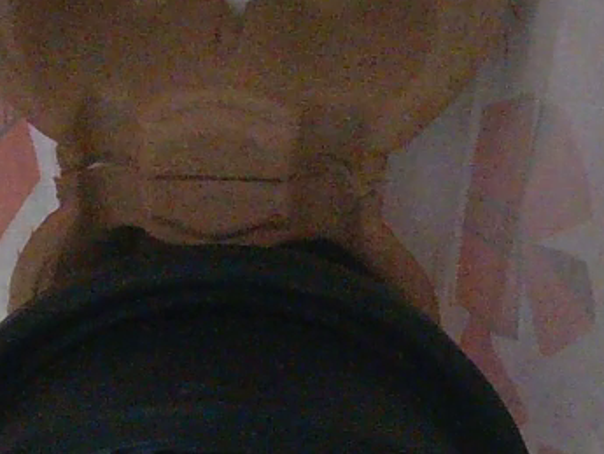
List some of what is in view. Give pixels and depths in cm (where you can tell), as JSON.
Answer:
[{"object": "brown cardboard carrier", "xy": [238, 88]}, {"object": "black takeout cup", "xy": [212, 384], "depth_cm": 7.1}]

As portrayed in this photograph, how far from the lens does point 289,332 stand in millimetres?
82

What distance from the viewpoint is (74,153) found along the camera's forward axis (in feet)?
0.300

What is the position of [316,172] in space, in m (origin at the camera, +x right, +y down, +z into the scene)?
(0.002, -0.007, 0.096)

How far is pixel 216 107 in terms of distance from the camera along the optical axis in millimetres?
90

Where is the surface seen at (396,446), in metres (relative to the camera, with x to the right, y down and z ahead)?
(0.010, 0.023, 0.071)

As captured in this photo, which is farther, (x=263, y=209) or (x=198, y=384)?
(x=263, y=209)

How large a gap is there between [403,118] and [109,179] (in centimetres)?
4.1

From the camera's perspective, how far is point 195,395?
69mm

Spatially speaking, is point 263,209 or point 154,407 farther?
point 263,209

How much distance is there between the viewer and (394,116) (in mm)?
95

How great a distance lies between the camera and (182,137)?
0.089 meters

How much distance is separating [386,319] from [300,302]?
11mm

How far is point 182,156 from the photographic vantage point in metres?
0.090

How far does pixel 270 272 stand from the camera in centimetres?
8.2

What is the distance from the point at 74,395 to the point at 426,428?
4.0 centimetres

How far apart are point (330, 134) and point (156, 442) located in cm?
4.7
